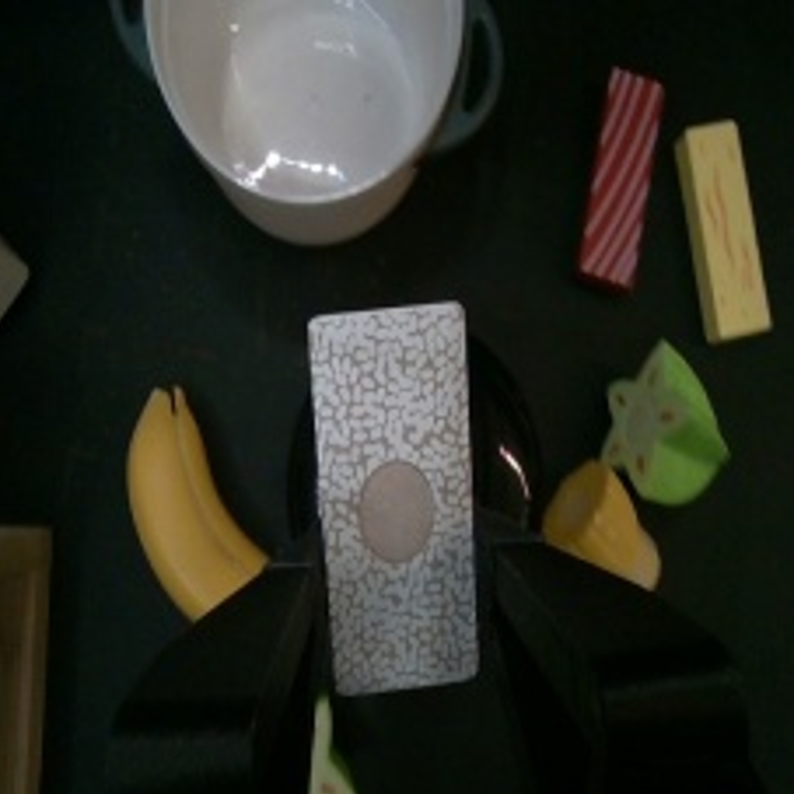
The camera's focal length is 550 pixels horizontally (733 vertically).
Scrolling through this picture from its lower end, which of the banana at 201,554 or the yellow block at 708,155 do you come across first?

the banana

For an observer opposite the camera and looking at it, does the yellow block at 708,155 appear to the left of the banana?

yes

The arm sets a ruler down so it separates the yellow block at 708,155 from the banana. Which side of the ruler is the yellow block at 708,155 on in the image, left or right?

right

